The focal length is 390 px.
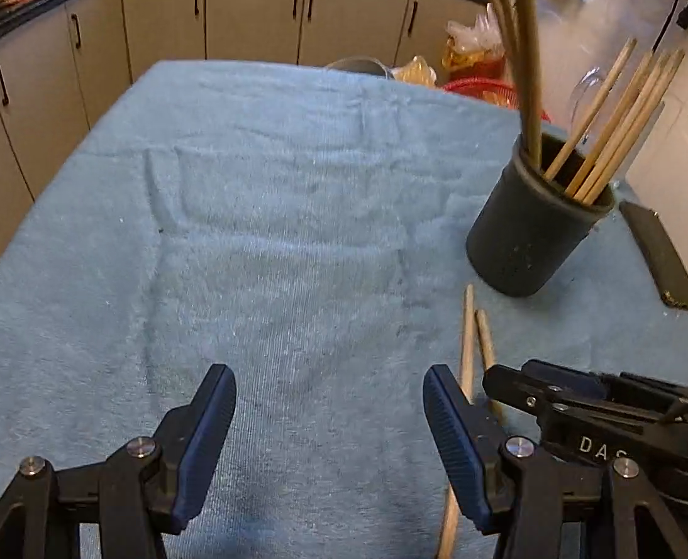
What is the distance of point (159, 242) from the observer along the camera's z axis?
0.805 feet

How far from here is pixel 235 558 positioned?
141 mm

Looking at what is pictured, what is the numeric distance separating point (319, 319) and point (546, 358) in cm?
16.2

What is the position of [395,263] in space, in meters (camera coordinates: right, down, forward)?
(0.036, -0.011, 0.270)

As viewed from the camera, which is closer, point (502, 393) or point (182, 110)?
point (502, 393)

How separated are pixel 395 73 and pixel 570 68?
450 mm

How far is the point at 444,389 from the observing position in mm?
105

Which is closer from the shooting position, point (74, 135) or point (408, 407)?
point (408, 407)

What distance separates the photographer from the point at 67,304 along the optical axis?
0.664 ft

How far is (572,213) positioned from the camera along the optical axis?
20.1 cm

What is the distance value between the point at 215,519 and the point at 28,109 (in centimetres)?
116.5

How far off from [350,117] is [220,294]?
256 millimetres

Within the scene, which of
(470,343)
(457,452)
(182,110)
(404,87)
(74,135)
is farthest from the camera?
(74,135)

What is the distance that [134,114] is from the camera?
340 mm

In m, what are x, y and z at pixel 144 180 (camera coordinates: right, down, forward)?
(-0.164, -0.082, 0.281)

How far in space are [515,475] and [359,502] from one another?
0.124m

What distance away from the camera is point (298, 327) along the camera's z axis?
8.91 inches

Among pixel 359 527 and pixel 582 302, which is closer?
pixel 359 527

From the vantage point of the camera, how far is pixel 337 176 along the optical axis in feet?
1.048

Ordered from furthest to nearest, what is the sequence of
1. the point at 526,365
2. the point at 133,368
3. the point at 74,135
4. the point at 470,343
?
the point at 74,135 → the point at 470,343 → the point at 526,365 → the point at 133,368

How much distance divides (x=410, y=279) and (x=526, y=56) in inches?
6.46

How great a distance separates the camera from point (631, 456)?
0.322 ft

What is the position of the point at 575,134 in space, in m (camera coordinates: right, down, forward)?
(0.168, -0.103, 0.227)
